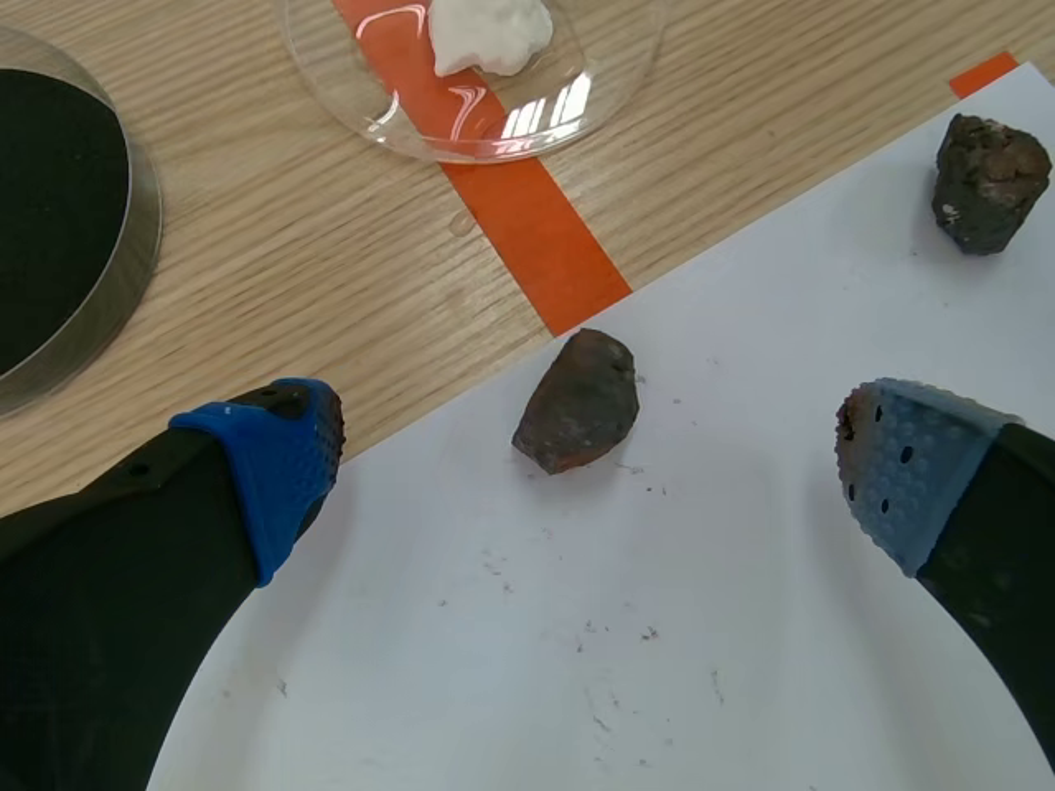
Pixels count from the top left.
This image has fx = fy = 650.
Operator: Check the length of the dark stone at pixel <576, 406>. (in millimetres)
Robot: That's around 27 millimetres.
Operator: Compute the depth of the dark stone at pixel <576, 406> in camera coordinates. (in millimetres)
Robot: 111 millimetres from the camera.
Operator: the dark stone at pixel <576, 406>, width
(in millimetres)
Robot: Roughly 19 millimetres.
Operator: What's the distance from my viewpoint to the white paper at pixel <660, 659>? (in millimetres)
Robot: Roughly 120 millimetres from the viewpoint.
